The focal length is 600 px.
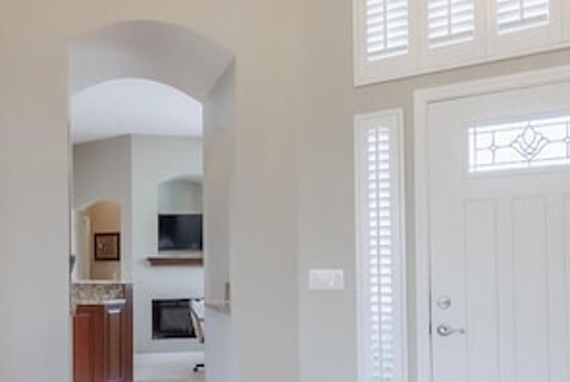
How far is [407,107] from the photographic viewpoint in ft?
10.7

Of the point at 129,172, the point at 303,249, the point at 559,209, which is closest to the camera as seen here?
the point at 559,209

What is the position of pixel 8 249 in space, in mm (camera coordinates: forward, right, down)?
(2978, -1446, 307)

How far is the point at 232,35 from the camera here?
11.5ft

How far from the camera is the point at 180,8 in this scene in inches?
136

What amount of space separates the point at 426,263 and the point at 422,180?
1.38ft

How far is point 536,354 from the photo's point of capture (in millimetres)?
2868

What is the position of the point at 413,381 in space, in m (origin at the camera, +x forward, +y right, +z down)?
(3.10, 0.65, 0.99)

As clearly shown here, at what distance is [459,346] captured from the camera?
3017 mm

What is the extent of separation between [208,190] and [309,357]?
1366 millimetres

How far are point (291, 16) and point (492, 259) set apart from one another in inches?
69.6

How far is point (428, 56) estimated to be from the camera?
10.6 ft

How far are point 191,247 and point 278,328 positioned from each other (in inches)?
198

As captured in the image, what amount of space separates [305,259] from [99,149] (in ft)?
18.6

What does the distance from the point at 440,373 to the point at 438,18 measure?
1779mm

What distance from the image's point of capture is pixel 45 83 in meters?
3.15

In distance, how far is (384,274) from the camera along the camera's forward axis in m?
3.23

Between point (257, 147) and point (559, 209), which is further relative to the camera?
point (257, 147)

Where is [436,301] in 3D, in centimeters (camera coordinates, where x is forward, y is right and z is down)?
(308, 75, 57)

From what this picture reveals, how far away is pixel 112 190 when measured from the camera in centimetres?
812

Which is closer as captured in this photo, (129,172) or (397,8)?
(397,8)

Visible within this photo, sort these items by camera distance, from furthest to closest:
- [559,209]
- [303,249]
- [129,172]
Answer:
[129,172] > [303,249] > [559,209]

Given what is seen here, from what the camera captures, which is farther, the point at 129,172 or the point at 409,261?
the point at 129,172
